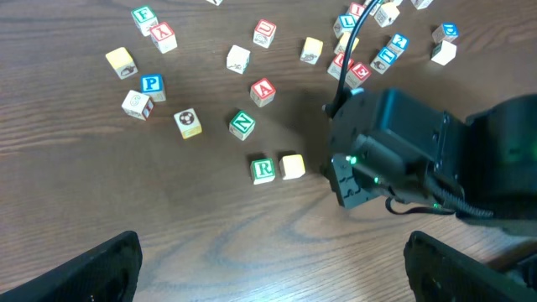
Prompt: Which way should the end effector shift to line up with the blue-numbered wooden cube at (152, 82), left or right? Answer in a sentence.
Response: That's left.

Prompt: Tell me if the pale yellow-faced cube at (118, 57) is further right than the fingers.
Response: No.

Prompt: Camera-to-blue-numbered wooden cube at (152, 82) range? Tell me briefly.
Response: Approximately 40.4 cm.

